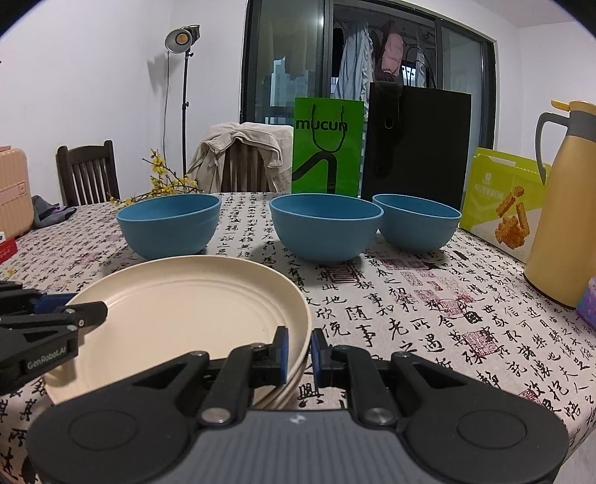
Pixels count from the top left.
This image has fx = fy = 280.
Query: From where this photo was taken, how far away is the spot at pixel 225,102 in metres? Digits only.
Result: 1.72
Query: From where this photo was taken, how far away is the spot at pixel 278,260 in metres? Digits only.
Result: 0.37
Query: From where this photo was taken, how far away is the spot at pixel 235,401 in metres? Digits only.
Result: 0.06
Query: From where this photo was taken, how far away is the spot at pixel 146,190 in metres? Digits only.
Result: 1.61
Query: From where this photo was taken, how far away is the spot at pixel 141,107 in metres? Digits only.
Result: 1.36
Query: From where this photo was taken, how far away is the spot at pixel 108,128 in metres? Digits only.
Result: 1.04
